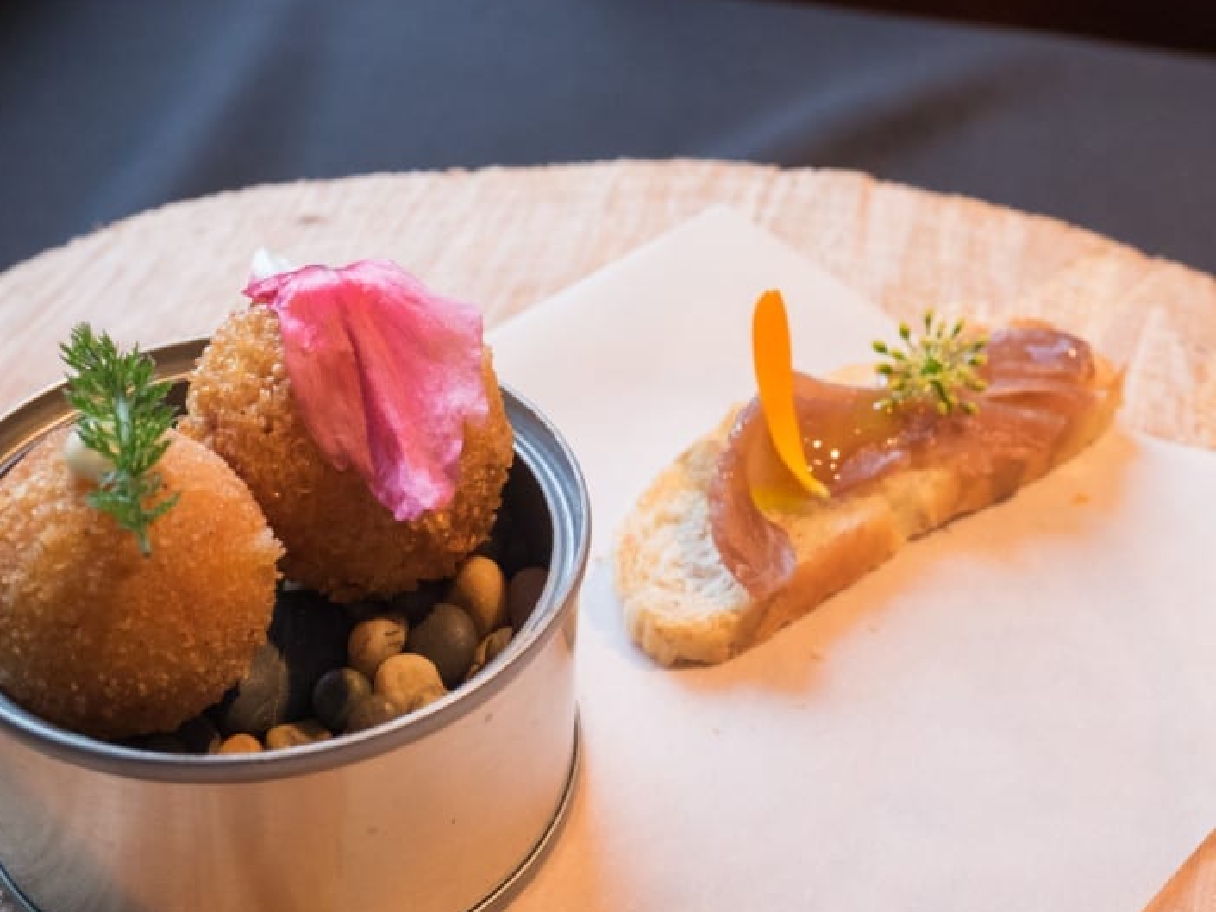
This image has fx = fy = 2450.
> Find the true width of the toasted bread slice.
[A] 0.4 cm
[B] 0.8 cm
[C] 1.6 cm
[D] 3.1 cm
D
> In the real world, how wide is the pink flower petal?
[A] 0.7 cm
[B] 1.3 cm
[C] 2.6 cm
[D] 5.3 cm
C
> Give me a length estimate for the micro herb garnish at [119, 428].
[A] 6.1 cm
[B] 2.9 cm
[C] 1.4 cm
B
